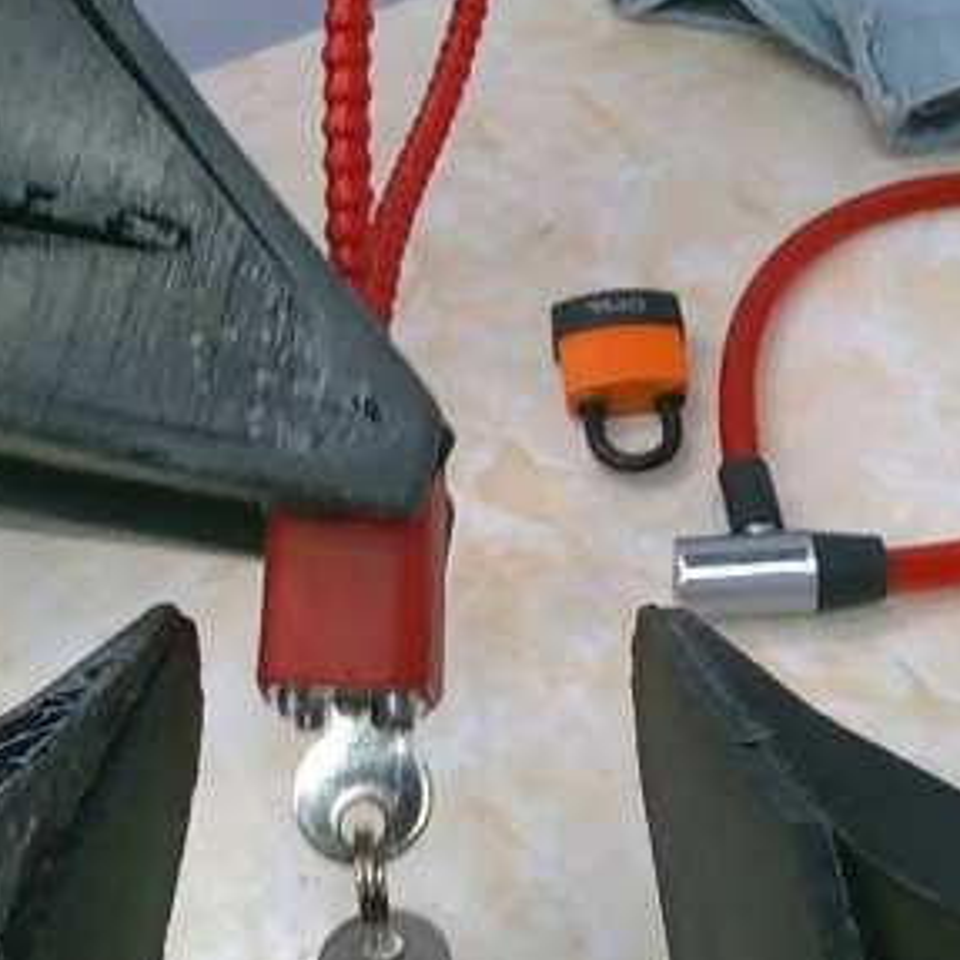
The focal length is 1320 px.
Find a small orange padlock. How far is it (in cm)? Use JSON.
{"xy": [617, 339], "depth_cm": 44.8}
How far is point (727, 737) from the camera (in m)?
0.104
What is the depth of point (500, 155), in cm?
56.9
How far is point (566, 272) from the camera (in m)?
0.511
